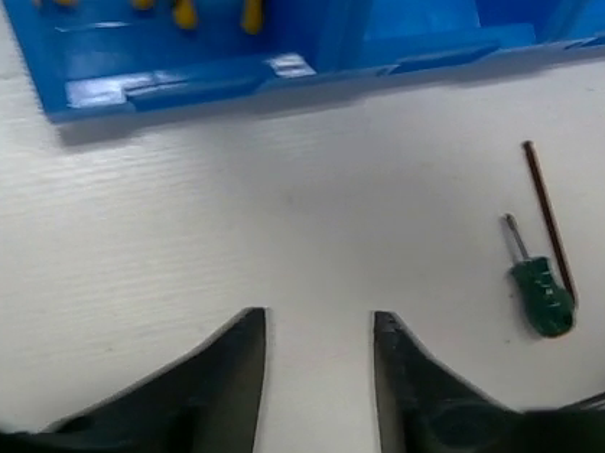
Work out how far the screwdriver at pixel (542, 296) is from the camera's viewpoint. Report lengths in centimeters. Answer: 39.7 centimeters.
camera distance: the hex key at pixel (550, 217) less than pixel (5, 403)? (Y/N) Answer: N.
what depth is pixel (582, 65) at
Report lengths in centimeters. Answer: 43.9 centimeters.
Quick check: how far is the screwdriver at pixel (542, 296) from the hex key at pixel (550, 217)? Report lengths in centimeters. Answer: 6.8 centimeters.
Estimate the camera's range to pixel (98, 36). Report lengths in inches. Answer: 13.1 inches.
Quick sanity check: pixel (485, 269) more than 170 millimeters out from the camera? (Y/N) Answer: Y.
